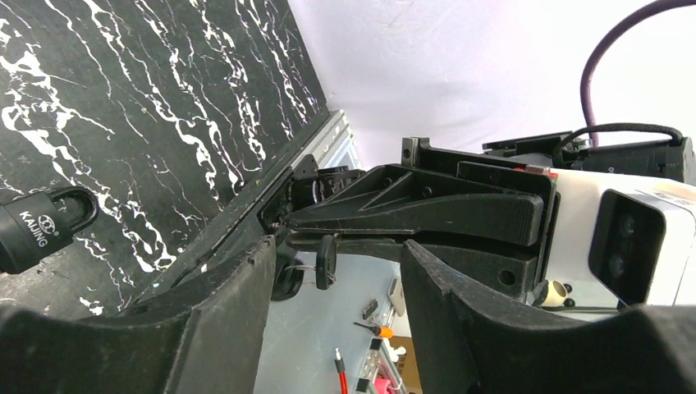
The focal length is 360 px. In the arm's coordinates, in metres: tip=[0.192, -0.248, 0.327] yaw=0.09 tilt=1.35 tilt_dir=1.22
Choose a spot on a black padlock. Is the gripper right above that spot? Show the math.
Black padlock: at (37, 233)
Going straight down, the gripper lands at: (23, 255)
Offset right in the image ≈ 0.007 m
Offset up in the image ≈ 0.018 m
Image right, in the arm's axes = (cos(yaw), sin(yaw)) = (cos(0.09), sin(0.09)) = (0.996, 0.090)
Image up, in the arm's axes = (-sin(yaw), cos(yaw)) = (-0.090, 0.996)
Move = offset right * image right + offset up * image up = 0.007 * (0.996, 0.090) + 0.018 * (-0.090, 0.996) = (0.005, 0.019) m
New position = tip + move = (0.192, -0.248) + (0.005, 0.019) = (0.197, -0.229) m
Length of the move = sqrt(0.005^2 + 0.019^2) = 0.01965 m
Lined up (within 0.02 m)? 0.01965 < 0.02, so yes
